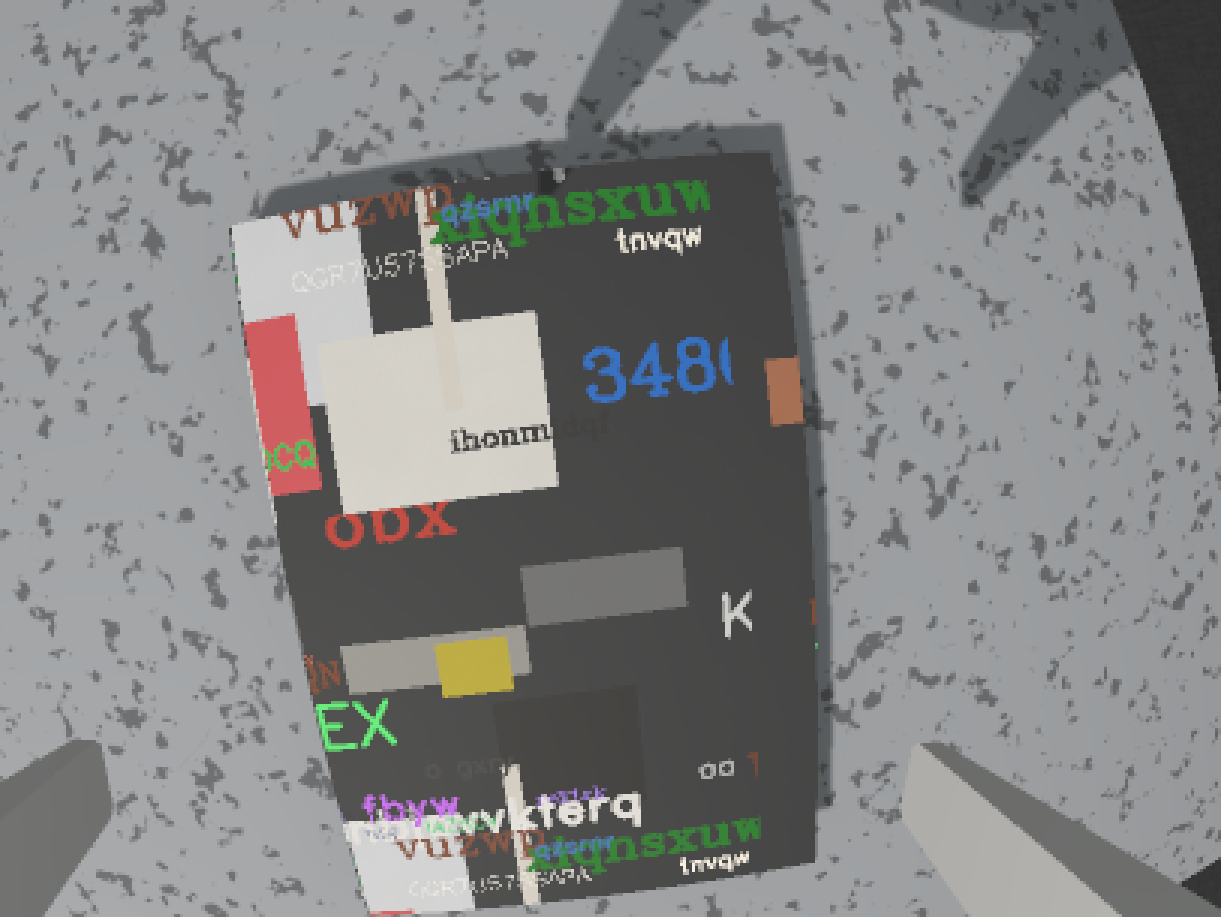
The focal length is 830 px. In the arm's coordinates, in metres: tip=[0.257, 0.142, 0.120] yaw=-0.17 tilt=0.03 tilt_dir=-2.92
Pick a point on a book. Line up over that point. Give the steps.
Book: pixel (545, 527)
Going straight down, the gripper lands at: (521, 561)
Offset right in the picture ≈ 0.007 m
Offset up in the picture ≈ 0.009 m
Picture right, in the arm's axes = (cos(yaw), sin(yaw)) = (cos(-0.17), sin(-0.17)) = (0.986, -0.169)
Picture up, in the arm's axes = (-sin(yaw), cos(yaw)) = (0.169, 0.986)
Move = offset right × picture right + offset up × picture up = 0.007 × (0.986, -0.169) + 0.009 × (0.169, 0.986) = (0.008, 0.008) m
Target = tip + move = (0.257, 0.142) + (0.008, 0.008) = (0.265, 0.150) m
Length of the move = √(0.008² + 0.008²) = 0.011 m
Lined up already (within 0.02 m)? 0.011 < 0.02, so yes
